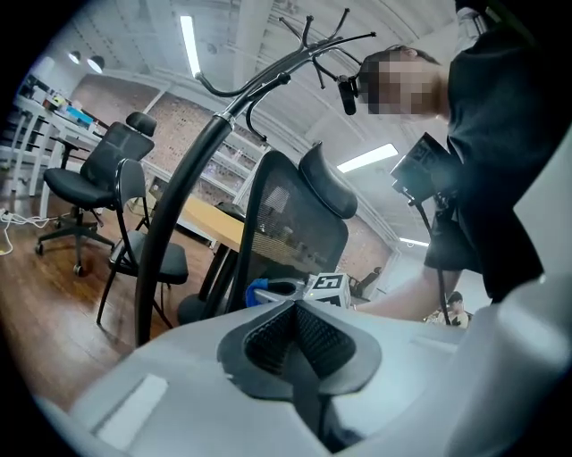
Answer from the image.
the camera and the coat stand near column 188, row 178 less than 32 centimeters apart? yes
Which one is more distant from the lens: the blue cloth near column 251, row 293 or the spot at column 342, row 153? the spot at column 342, row 153
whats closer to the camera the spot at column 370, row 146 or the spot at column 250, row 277 the spot at column 250, row 277
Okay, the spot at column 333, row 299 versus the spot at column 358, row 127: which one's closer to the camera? the spot at column 333, row 299
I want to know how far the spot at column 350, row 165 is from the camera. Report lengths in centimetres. 208.8 centimeters
